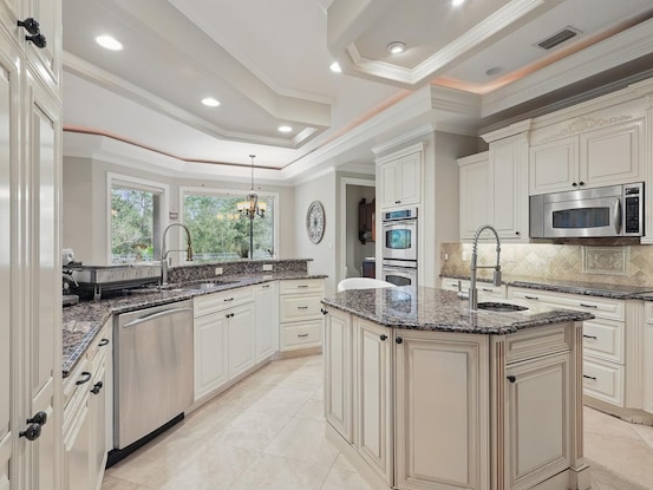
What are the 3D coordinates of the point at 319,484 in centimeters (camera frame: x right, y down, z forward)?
(-4, 132, 199)

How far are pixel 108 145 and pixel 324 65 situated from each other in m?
3.51

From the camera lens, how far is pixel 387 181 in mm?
4662

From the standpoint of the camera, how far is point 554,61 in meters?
3.07

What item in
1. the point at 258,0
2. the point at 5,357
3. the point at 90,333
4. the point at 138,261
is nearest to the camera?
the point at 5,357

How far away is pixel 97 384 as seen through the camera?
1.64 meters

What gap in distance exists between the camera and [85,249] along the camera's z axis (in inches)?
198

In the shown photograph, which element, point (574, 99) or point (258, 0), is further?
point (574, 99)

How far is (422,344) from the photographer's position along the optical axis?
5.70ft

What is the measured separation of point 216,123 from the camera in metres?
3.79

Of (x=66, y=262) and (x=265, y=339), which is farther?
(x=265, y=339)

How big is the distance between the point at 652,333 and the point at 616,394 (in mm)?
543

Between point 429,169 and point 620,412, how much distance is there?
2738 millimetres

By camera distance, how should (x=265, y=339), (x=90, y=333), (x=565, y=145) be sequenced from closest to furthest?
(x=90, y=333), (x=565, y=145), (x=265, y=339)

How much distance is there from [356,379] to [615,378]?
2080 mm

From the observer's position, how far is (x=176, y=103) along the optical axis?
3212 millimetres

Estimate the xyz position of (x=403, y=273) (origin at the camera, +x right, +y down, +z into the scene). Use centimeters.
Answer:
(95, 35, 447)

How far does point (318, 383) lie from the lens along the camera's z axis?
349cm

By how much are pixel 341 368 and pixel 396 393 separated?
53cm

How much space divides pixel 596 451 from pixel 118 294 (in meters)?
3.37

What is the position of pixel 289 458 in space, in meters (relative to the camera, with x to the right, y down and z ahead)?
(-0.23, 1.33, 2.24)

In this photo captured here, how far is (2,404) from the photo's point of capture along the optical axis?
2.32 feet

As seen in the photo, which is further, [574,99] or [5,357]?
[574,99]
